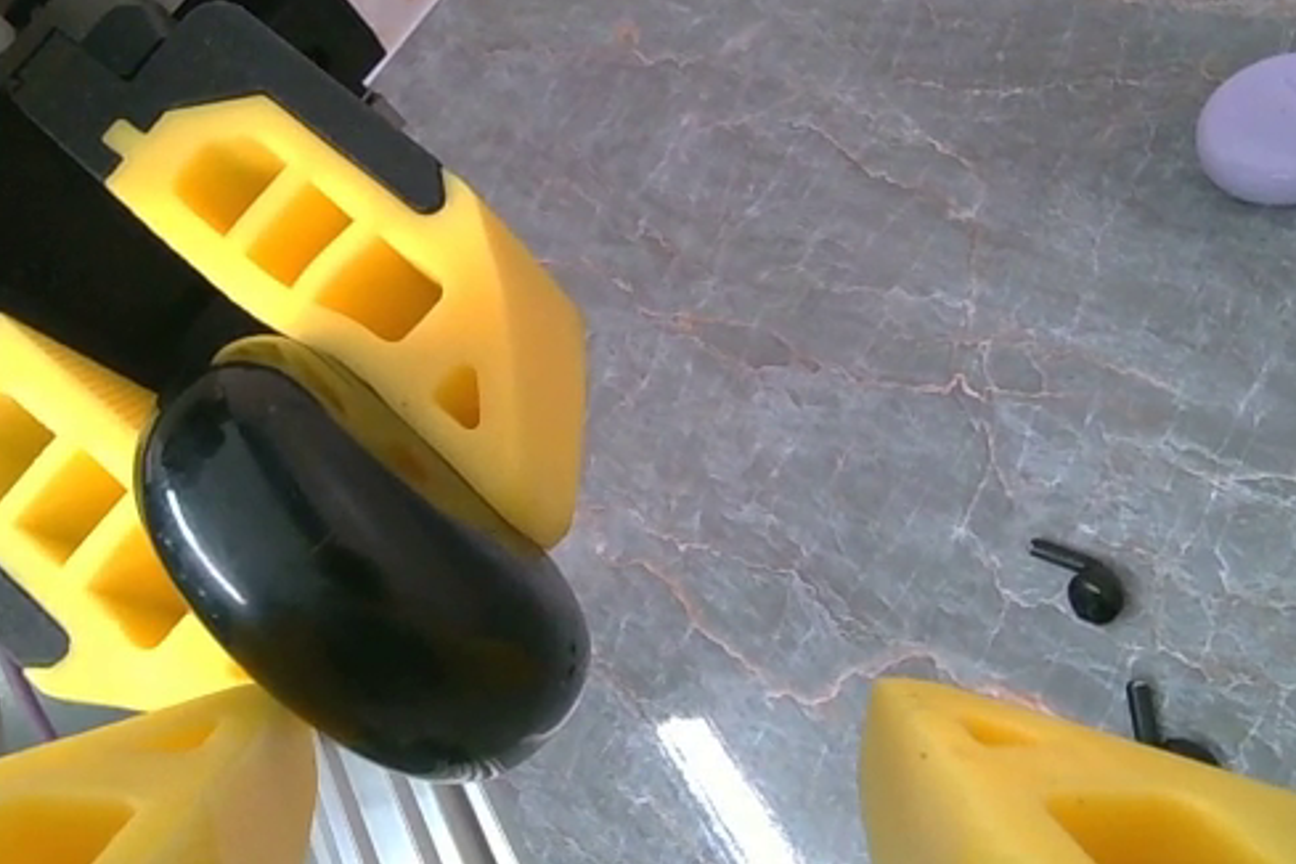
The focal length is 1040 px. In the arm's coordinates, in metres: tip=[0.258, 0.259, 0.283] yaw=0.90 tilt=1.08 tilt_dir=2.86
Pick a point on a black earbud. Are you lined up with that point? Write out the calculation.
Black earbud: at (1080, 584)
Where the gripper would land if it went straight down: (589, 725)
Gap right in the picture ≈ -0.002 m
Gap up in the picture ≈ 0.070 m
Picture right, in the arm's axes = (cos(yaw), sin(yaw)) = (cos(0.90), sin(0.90)) = (0.622, 0.783)
Picture up, in the arm's axes = (-sin(yaw), cos(yaw)) = (-0.783, 0.622)
Move = gap right · picture right + gap up · picture up = -0.002 · (0.622, 0.783) + 0.070 · (-0.783, 0.622) = (-0.056, 0.042) m
Target = tip + move = (0.258, 0.259) + (-0.056, 0.042) = (0.202, 0.301) m
Distance to move = √((-0.056)² + 0.042²) = 0.070 m
Lined up (within 0.02 m)? 0.070 ≥ 0.02, so no
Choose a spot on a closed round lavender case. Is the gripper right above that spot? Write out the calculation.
Closed round lavender case: at (1294, 128)
Where the gripper would land if it went straight down: (589, 725)
Gap right in the picture ≈ 0.090 m
Gap up in the picture ≈ 0.190 m
Picture right, in the arm's axes = (cos(yaw), sin(yaw)) = (cos(0.90), sin(0.90)) = (0.622, 0.783)
Picture up, in the arm's axes = (-sin(yaw), cos(yaw)) = (-0.783, 0.622)
Move = gap right · picture right + gap up · picture up = 0.090 · (0.622, 0.783) + 0.190 · (-0.783, 0.622) = (-0.093, 0.189) m
Target = tip + move = (0.258, 0.259) + (-0.093, 0.189) = (0.165, 0.448) m
Distance to move = √((-0.093)² + 0.189²) = 0.211 m
Lined up (within 0.02 m)? 0.211 ≥ 0.02, so no
